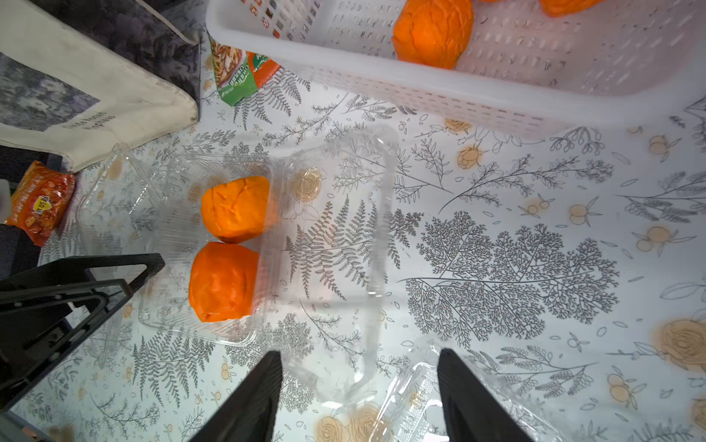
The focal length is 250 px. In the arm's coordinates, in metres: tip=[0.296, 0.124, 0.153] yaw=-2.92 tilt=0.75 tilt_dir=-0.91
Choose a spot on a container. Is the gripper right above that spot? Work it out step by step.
Container: pixel (322, 246)
Going straight down, the gripper lands at: (413, 314)
Gap right in the picture ≈ -0.096 m
Gap up in the picture ≈ 0.061 m
Picture right, in the arm's axes = (cos(yaw), sin(yaw)) = (cos(-2.92), sin(-2.92)) = (-0.976, -0.220)
Picture up, in the arm's axes = (-sin(yaw), cos(yaw)) = (0.220, -0.976)
Move = gap right × picture right + gap up × picture up = -0.096 × (-0.976, -0.220) + 0.061 × (0.220, -0.976) = (0.107, -0.038) m
Goal = tip + move = (0.296, 0.124) + (0.107, -0.038) = (0.403, 0.086) m
Distance to move = √(0.107² + (-0.038)²) = 0.114 m
Lined up (within 0.02 m)? 0.114 ≥ 0.02, so no
